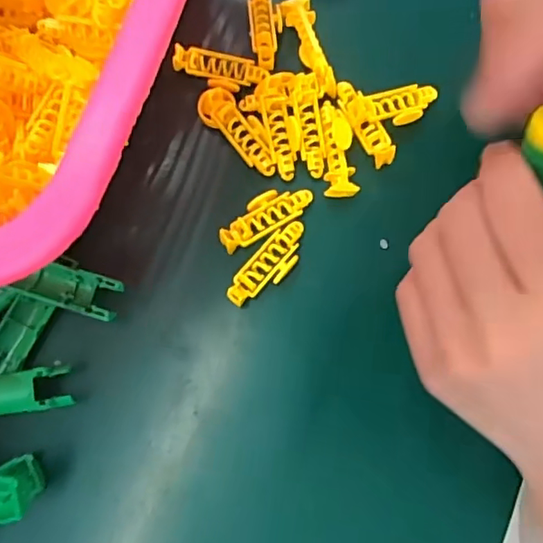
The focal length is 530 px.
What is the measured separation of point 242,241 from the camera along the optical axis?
0.825 ft

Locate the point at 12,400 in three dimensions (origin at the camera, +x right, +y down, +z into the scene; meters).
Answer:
(-0.110, 0.055, 0.228)

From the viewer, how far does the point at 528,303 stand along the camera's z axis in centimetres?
16.1

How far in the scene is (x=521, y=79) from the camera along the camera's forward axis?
176 millimetres

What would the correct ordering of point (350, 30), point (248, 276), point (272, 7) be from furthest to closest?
point (350, 30), point (272, 7), point (248, 276)

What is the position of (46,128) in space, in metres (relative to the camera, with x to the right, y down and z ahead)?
(-0.094, -0.060, 0.220)

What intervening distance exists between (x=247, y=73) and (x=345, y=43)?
0.265 feet

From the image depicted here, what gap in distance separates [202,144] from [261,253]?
0.067m

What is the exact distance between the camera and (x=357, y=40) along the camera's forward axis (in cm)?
31.6

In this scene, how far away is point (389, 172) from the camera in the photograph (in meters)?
0.267

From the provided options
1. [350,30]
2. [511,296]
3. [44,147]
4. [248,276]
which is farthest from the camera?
[350,30]

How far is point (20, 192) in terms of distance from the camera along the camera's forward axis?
20.5cm

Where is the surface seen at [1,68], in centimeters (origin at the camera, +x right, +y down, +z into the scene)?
(-11.2, -8.4, 21.9)

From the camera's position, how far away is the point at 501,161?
0.621 ft

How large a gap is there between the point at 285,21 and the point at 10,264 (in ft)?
0.635

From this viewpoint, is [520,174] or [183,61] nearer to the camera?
[520,174]

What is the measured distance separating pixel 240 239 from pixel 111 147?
86mm

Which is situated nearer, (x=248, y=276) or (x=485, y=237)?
(x=485, y=237)

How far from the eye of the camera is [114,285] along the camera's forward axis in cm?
23.6

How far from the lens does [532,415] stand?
177 mm

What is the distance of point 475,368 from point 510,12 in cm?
11.7

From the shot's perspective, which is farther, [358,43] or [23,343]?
[358,43]

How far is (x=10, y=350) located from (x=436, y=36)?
0.282 metres
